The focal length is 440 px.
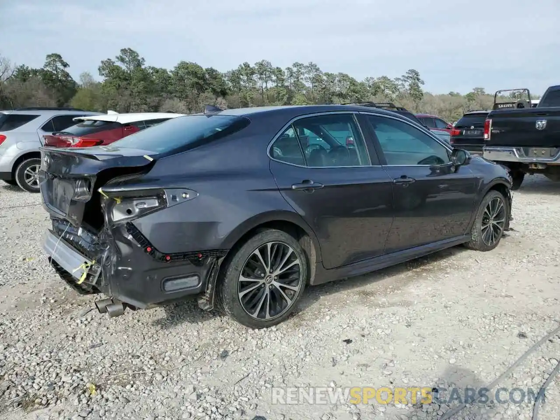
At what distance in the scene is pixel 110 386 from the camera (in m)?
2.67

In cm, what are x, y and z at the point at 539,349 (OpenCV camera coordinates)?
(178, 96, 304)

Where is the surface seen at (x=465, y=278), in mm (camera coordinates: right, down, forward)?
(1825, 675, 4355)

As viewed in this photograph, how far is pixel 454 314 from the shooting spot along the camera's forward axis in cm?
358

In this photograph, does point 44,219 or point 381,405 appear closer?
point 381,405

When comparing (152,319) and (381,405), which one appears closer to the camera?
(381,405)

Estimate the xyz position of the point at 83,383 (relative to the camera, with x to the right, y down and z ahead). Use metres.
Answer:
(-1.19, 1.06, 2.69)

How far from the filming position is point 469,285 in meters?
4.18

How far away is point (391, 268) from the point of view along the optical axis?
462 cm

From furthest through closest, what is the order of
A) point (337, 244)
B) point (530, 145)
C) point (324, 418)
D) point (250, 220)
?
point (530, 145) > point (337, 244) > point (250, 220) > point (324, 418)

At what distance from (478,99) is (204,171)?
5035cm

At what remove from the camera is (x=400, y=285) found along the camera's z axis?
13.7 feet

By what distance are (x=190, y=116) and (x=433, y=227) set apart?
256 centimetres

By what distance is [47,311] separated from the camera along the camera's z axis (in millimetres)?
3623

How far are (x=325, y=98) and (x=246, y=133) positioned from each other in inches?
1632

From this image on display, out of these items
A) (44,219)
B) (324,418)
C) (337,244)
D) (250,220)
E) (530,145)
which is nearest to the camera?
(324,418)

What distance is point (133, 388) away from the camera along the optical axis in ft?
8.68

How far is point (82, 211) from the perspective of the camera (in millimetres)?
2793

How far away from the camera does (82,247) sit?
3023mm

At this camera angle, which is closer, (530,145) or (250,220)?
(250,220)

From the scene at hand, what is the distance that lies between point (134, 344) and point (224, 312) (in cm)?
68

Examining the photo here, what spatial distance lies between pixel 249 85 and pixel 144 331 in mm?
48486

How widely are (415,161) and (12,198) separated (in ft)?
25.2
